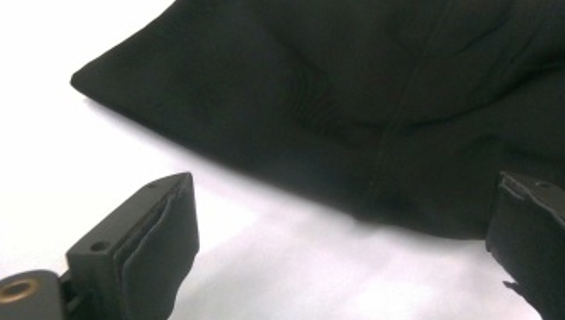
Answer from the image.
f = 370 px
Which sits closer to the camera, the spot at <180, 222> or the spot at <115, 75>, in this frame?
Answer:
the spot at <180, 222>
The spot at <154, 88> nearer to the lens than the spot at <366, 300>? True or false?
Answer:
false
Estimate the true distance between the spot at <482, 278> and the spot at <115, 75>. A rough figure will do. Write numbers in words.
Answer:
seventeen centimetres
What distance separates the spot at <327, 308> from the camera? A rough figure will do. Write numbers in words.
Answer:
twelve centimetres
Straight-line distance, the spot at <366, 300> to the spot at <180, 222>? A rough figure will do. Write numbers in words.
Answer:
seven centimetres
